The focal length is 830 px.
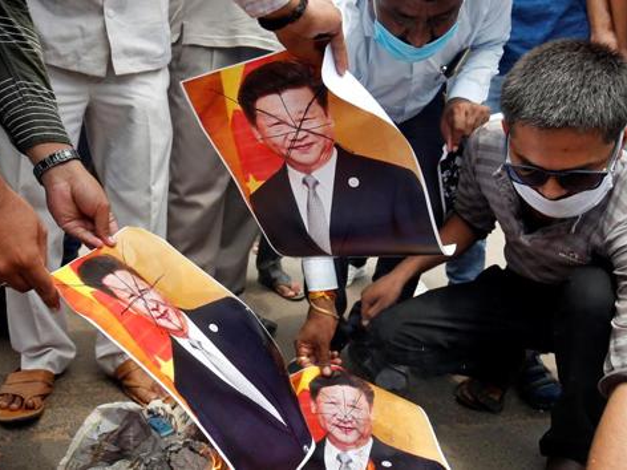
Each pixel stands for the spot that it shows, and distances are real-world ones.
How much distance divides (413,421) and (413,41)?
0.81 metres

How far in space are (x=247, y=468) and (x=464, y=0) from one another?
1.20 meters

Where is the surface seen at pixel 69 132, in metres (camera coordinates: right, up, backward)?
(-0.54, 0.23, -1.84)

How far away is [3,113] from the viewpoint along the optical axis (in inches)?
51.1

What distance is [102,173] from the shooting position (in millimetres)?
1963

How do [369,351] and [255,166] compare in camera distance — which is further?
[369,351]

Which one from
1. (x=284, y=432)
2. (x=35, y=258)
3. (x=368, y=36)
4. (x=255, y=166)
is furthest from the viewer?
(x=368, y=36)

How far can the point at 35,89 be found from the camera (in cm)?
131

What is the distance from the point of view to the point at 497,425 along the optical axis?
6.61 feet

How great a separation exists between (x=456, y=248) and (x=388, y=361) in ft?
1.09

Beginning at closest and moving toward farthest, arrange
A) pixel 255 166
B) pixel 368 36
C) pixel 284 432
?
pixel 284 432
pixel 255 166
pixel 368 36

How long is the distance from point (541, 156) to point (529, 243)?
0.98ft

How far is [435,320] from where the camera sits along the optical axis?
198cm

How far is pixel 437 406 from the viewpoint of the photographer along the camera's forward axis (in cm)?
209

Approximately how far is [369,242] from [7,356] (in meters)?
1.08

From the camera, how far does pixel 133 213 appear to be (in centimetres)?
195

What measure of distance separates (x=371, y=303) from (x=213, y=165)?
56 cm

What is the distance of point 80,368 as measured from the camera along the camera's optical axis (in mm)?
2100

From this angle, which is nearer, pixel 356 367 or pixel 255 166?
pixel 255 166

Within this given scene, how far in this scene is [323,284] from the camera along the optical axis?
1861 mm

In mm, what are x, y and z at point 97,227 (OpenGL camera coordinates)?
(-343, 12, -1320)

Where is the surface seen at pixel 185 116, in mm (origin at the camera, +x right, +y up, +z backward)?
(-333, 309, -2151)
